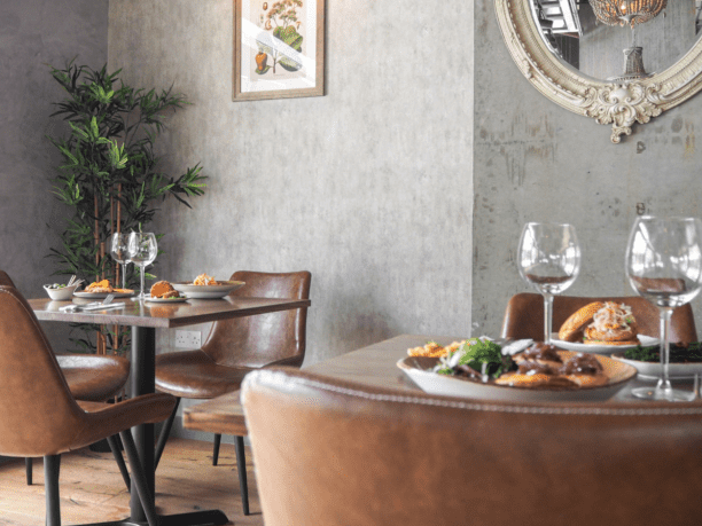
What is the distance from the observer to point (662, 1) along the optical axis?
2.70 metres

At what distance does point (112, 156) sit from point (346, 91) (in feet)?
3.74

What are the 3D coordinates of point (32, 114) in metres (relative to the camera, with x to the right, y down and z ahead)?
(-1.53, -0.72, 3.47)

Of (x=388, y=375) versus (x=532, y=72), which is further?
(x=532, y=72)

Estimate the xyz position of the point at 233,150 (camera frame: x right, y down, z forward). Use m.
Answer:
(-0.59, -0.57, 3.58)

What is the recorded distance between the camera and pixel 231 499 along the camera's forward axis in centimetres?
284

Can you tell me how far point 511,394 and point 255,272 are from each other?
241 centimetres

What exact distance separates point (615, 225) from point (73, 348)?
2.71 m

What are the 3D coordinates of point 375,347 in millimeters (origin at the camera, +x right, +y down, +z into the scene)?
(55, 186, 1561)

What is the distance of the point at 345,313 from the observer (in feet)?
11.0

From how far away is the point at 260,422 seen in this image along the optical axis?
0.60m

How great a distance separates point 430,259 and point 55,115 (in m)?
1.98

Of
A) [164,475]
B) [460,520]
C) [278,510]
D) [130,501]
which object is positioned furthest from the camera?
[164,475]

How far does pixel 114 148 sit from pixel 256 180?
0.68m

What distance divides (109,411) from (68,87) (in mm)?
2125

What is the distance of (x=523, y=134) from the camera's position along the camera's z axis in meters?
3.00

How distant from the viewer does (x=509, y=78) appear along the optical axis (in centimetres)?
301

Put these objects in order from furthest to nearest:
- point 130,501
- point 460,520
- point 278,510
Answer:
point 130,501
point 278,510
point 460,520

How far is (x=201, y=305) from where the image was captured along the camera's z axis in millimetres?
2333

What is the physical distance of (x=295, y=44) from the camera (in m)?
3.45

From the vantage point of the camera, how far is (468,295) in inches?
123

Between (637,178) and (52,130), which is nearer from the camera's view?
(637,178)
